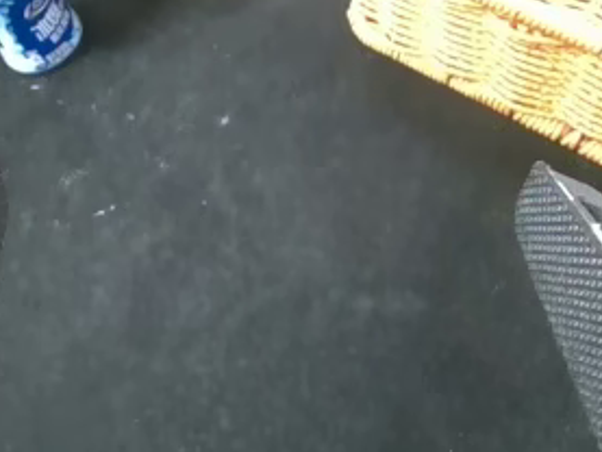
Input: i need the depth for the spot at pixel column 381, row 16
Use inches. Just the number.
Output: 13.1
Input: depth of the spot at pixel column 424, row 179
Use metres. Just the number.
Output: 0.314
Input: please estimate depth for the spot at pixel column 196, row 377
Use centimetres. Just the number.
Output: 28.9
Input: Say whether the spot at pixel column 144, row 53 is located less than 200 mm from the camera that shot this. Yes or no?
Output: no
